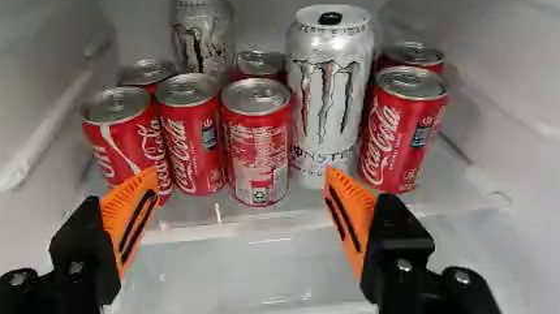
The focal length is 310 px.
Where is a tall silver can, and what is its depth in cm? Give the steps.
Position in the image: (326, 94)
Edge pixels: (293, 96), (364, 96)
Size in the image = 364 - 293 = 71 px
Actual size ~ 5.4 cm
Distance from the camera = focal length * actual size / size in the image = 310 * 5.4 / 71 = 23.6 cm
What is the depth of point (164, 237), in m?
0.244
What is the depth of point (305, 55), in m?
0.225
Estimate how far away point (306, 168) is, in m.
0.274
